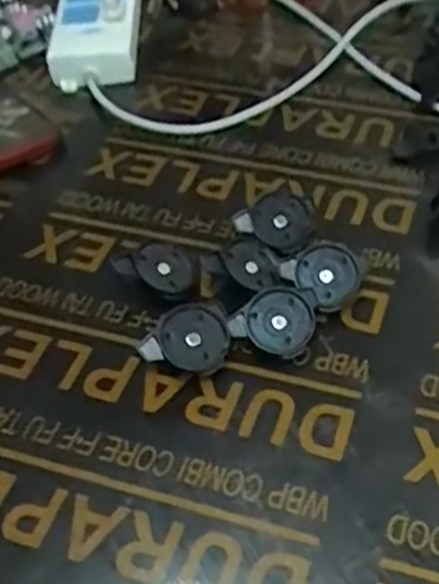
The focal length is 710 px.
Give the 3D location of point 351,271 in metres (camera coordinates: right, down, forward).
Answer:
(0.087, -0.013, 0.466)

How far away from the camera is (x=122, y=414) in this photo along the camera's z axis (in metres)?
0.429

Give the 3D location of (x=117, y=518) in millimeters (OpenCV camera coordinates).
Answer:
(-56, 124, 381)

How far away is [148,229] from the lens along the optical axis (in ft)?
1.794

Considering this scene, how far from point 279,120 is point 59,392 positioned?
0.312 m

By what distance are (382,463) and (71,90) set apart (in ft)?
1.484

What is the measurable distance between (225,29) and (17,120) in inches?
14.07

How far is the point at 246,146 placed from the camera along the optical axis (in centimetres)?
60.0

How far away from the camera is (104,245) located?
53.2cm

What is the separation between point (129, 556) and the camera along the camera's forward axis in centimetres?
36.3

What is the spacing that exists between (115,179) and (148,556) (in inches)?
12.54

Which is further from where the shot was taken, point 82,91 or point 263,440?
point 82,91

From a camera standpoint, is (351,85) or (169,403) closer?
(169,403)

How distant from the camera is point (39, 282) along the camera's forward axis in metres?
0.509

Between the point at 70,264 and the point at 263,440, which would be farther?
the point at 70,264

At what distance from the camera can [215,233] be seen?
1.737 ft

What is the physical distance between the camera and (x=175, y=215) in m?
0.554

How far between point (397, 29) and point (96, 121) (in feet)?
0.994

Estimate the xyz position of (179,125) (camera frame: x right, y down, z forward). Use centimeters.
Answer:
(-3.3, -13.9, 62.2)

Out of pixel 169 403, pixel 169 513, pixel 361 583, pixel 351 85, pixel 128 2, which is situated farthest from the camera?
pixel 128 2

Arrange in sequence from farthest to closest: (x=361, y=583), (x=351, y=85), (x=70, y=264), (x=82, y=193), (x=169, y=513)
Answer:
(x=351, y=85) → (x=82, y=193) → (x=70, y=264) → (x=169, y=513) → (x=361, y=583)

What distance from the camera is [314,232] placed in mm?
507

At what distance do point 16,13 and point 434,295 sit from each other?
51.7cm
